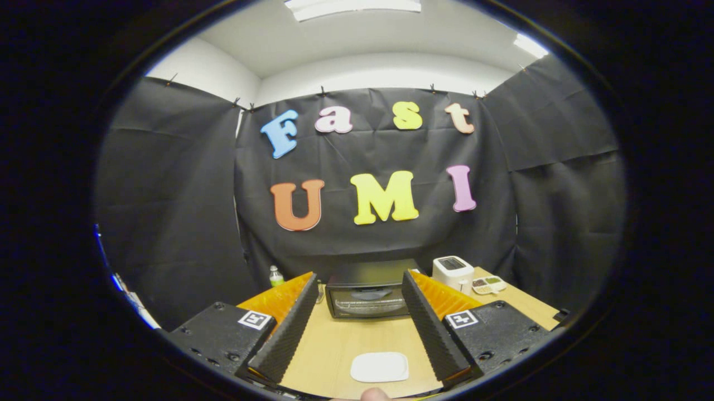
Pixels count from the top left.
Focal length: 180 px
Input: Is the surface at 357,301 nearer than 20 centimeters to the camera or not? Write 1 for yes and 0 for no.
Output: 0
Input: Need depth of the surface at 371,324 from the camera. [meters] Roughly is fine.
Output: 0.51 meters
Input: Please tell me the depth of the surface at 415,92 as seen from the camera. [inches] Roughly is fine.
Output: 42 inches
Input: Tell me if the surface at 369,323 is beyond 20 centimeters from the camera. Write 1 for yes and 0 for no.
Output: 1
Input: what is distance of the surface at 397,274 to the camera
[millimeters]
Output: 573 millimeters
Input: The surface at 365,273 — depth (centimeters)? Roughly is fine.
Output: 60 centimeters
